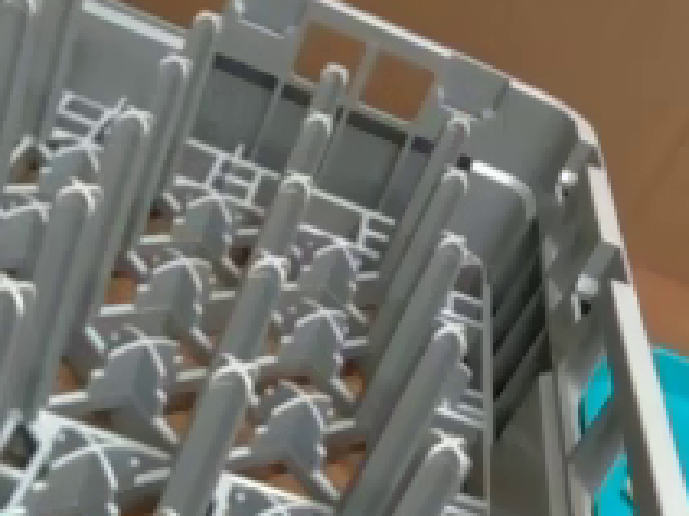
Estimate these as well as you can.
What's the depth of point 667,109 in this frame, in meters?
0.571m from the camera.
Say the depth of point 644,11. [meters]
Looks like 0.549m.
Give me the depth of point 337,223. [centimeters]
Approximately 48.1cm.
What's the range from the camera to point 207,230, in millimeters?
Around 420mm.
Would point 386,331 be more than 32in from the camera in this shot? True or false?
False.
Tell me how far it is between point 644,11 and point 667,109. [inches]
My estimate is 2.2in.
